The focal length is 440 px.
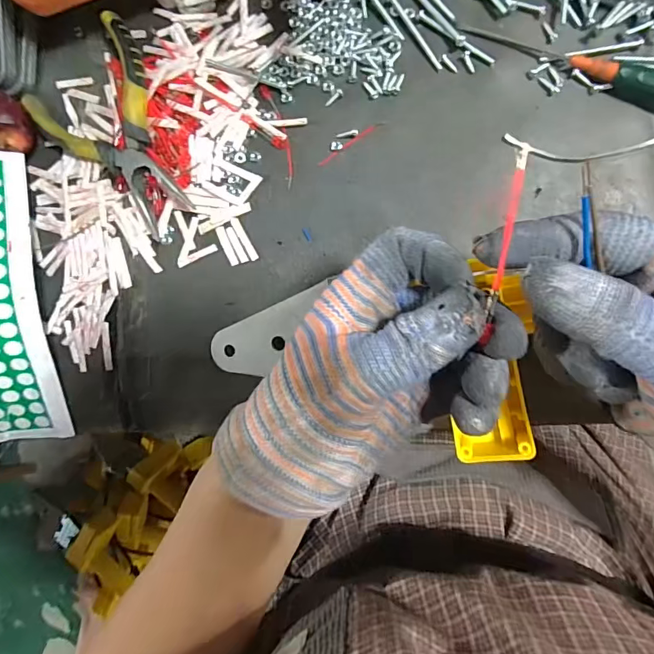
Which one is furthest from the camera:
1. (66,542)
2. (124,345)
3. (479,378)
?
(66,542)

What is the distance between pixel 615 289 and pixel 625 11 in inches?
8.35

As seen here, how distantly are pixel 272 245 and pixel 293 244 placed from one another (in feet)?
0.048

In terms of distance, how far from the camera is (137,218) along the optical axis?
31.3 cm

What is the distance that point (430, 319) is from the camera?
0.534 ft

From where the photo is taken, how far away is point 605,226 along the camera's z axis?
0.154 metres

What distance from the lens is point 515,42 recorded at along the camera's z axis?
25.0cm

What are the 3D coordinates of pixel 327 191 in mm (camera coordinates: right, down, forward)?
(1, -92, 287)

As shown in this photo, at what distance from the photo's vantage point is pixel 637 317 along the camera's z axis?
136mm

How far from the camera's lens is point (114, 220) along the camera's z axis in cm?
31.9

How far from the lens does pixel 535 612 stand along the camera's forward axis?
0.204m

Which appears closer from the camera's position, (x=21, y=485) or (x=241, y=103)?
(x=241, y=103)

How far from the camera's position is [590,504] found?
1.065ft

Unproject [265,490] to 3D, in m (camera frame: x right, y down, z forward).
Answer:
(-0.023, 0.062, 0.185)

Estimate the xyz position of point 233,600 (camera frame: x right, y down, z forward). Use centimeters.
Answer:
(-4.1, 12.2, 22.2)

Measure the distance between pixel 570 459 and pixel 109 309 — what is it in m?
0.374

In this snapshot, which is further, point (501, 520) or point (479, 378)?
point (501, 520)

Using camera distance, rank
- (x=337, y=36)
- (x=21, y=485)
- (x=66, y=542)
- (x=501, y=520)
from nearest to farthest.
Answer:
(x=337, y=36)
(x=501, y=520)
(x=66, y=542)
(x=21, y=485)

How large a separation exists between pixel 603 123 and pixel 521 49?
6.8 cm

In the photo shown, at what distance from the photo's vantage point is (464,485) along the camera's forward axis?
0.312m

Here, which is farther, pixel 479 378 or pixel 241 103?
pixel 241 103

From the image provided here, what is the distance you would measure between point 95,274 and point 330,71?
221 millimetres

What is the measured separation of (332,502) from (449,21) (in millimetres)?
281
